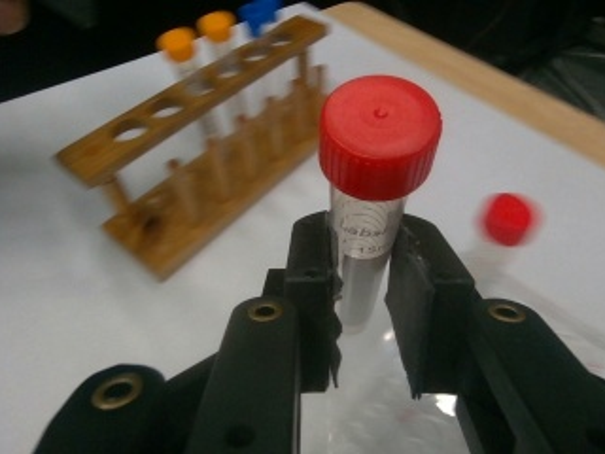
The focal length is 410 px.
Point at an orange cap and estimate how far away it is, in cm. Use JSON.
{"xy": [174, 42], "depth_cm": 25.3}
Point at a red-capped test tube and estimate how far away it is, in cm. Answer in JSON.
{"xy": [380, 118], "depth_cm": 6.2}
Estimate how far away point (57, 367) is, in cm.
25.0
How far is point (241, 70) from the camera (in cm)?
30.9
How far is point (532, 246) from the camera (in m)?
0.306
